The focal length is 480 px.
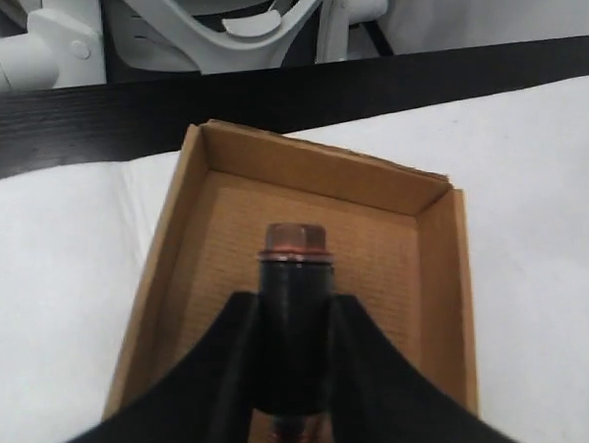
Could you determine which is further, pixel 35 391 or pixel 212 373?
pixel 35 391

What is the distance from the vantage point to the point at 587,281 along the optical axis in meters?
0.303

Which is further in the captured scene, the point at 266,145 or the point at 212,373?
the point at 266,145

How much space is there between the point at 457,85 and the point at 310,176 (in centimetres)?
15.6

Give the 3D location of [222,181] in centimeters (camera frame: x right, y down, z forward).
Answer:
(-4.2, -2.3, 28.2)

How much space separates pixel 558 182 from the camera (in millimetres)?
334

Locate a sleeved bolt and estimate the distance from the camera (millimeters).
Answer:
(293, 264), 111 millimeters

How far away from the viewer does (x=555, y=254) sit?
307mm

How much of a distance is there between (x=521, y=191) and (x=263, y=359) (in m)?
0.269

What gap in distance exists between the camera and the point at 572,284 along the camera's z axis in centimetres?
30.0

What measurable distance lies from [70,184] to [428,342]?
0.686ft

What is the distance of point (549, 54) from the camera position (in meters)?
0.396

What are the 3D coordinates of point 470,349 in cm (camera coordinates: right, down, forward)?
(8.2, 6.0, 23.4)

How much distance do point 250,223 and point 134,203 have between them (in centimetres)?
6.4

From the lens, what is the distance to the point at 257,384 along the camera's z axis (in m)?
0.111

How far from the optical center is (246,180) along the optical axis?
0.937ft

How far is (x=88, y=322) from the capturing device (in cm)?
23.4

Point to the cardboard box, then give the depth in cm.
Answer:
(318, 164), 27.4 cm

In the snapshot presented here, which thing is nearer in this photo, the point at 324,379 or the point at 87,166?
the point at 324,379
